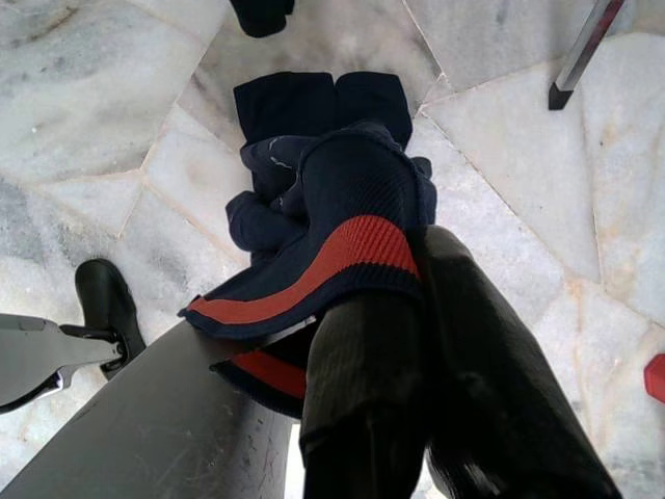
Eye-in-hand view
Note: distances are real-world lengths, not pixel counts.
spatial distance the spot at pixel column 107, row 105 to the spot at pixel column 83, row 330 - 32.6 cm.
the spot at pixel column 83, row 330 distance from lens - 52.9 cm.
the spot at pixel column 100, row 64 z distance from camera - 61.4 cm.
